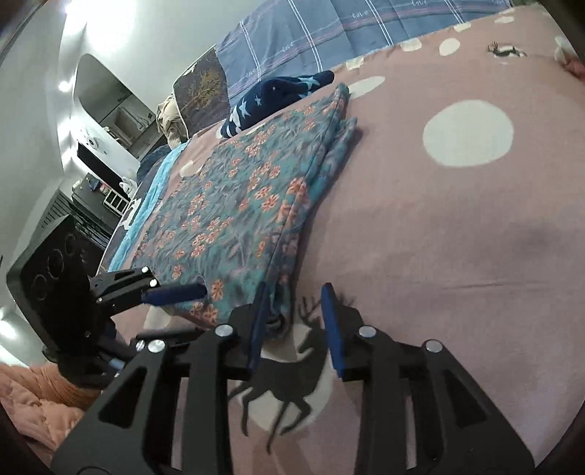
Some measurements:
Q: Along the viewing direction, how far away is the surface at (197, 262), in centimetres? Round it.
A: 22 centimetres
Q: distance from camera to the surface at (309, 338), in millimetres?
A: 111 millimetres
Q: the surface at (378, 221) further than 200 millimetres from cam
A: no
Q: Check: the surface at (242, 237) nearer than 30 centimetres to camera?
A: yes
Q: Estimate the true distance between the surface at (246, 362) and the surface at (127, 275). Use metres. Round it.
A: 0.19 metres
